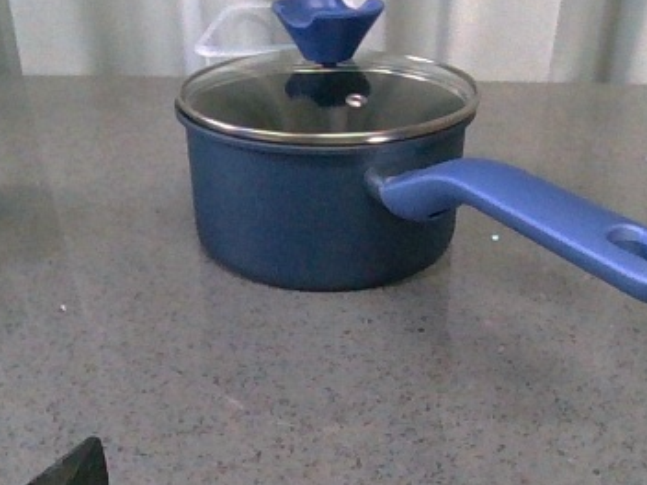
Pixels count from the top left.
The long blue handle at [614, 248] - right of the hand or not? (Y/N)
Y
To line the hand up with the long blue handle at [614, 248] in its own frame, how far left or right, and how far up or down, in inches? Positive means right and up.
[3.3, -1.4]
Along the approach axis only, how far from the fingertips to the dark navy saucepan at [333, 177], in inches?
10.3
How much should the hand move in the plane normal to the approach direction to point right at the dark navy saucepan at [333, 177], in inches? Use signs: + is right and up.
[-0.3, -2.3]
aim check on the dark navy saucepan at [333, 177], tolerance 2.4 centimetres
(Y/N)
N
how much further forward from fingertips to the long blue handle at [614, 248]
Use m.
0.137
